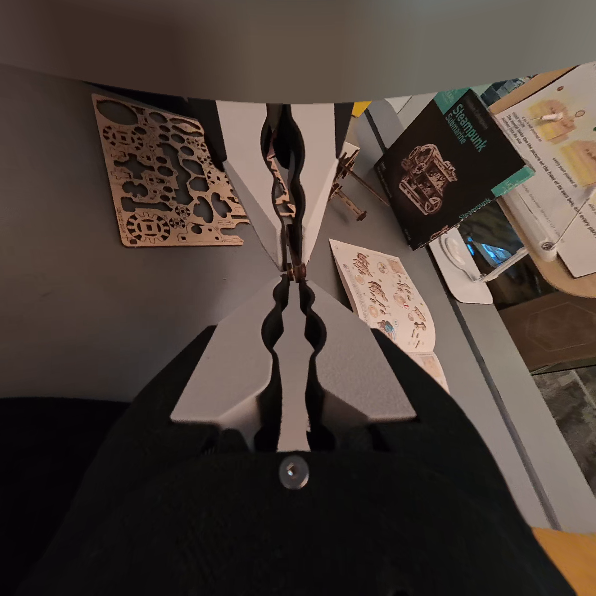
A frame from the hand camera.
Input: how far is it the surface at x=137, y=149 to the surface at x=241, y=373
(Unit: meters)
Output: 0.261
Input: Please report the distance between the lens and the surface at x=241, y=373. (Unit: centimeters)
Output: 7.6
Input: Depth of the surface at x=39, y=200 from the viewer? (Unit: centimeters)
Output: 17.5
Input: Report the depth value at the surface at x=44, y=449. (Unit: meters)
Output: 0.116
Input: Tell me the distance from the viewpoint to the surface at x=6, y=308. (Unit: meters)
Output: 0.144
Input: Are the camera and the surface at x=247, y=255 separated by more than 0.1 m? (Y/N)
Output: Y
